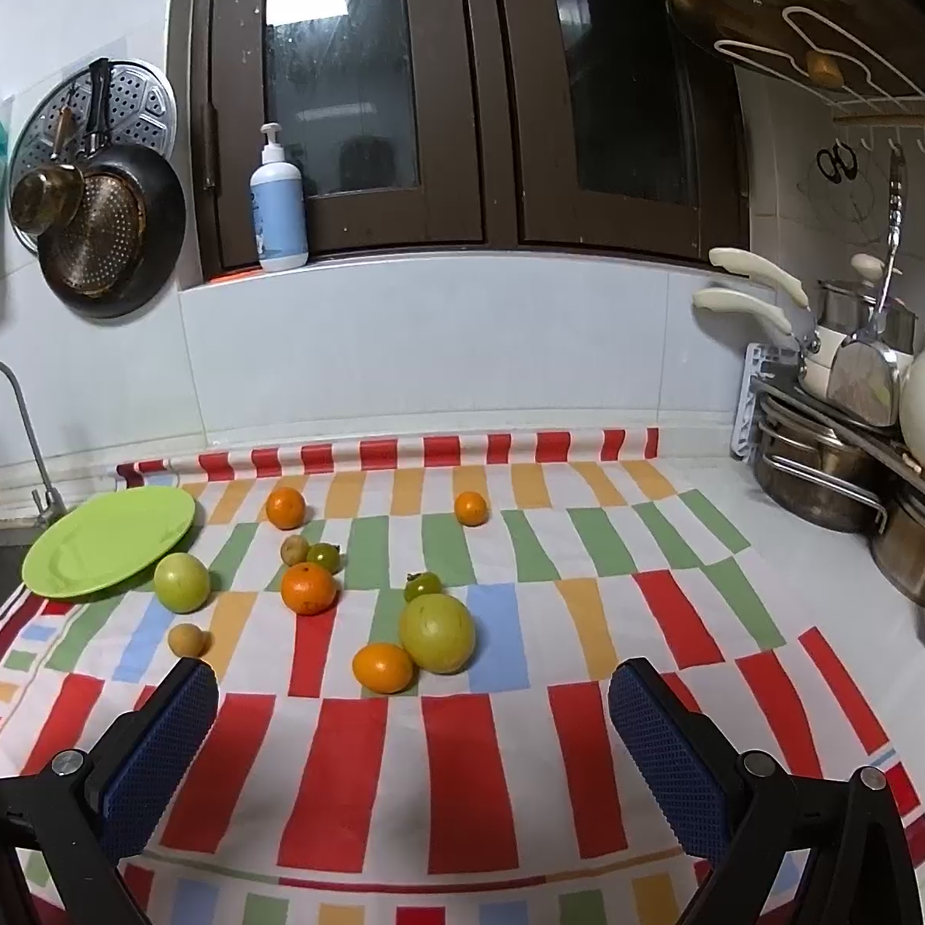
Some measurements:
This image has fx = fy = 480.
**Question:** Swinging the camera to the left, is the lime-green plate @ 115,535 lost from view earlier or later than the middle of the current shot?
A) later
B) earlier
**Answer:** A

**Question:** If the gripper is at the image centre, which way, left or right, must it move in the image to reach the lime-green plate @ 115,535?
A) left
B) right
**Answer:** A

